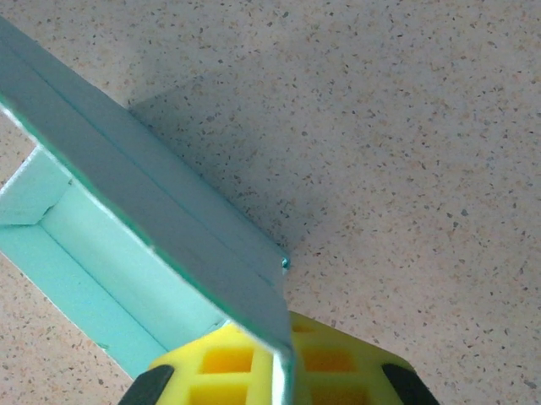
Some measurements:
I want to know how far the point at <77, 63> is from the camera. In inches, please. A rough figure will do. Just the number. 9
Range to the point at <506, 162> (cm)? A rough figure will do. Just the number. 20
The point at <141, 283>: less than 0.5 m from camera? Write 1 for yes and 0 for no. 1
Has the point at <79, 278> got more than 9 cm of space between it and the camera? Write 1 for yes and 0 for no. 1
